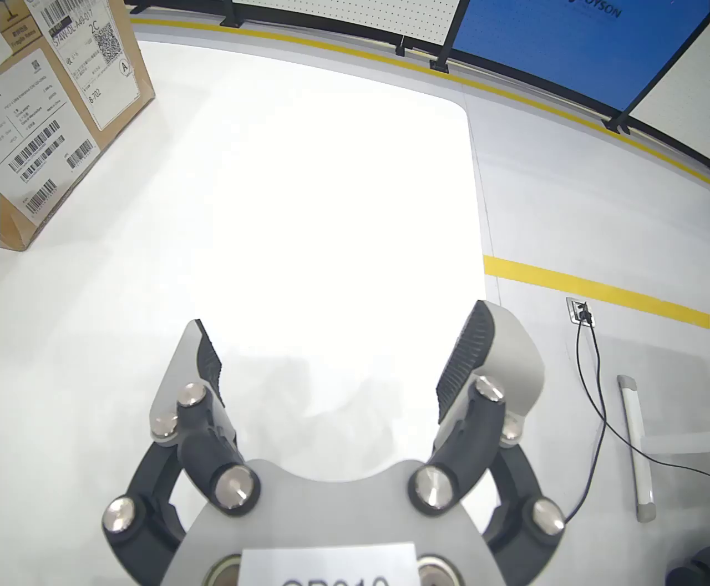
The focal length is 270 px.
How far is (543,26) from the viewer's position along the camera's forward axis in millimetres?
1480

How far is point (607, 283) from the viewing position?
1202mm

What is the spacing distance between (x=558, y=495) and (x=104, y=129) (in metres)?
1.308

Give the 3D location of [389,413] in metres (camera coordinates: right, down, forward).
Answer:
(0.030, 0.085, 0.192)

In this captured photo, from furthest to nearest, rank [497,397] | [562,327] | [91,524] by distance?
1. [562,327]
2. [91,524]
3. [497,397]

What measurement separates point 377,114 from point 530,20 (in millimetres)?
2191

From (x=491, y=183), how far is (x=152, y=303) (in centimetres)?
155.6

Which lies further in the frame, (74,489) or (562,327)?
(562,327)

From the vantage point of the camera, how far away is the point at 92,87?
213 mm

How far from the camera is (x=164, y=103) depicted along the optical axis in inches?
11.69

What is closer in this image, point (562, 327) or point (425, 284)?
point (425, 284)

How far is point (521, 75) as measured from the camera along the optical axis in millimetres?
1770

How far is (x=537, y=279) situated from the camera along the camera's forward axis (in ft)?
3.737

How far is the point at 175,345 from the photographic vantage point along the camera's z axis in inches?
7.55

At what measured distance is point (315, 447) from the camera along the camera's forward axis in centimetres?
17.7

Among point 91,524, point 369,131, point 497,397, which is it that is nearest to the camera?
point 497,397

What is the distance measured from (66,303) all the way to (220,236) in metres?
0.123

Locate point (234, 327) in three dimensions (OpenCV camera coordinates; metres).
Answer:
(-0.085, 0.025, 0.204)

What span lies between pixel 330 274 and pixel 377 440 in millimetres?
132

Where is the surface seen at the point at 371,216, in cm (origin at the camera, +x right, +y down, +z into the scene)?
(2.4, -7.8, 26.8)

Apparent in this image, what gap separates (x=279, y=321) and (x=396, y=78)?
81.15 inches

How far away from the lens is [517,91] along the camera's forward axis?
1.822m

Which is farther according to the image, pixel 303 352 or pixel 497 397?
pixel 303 352
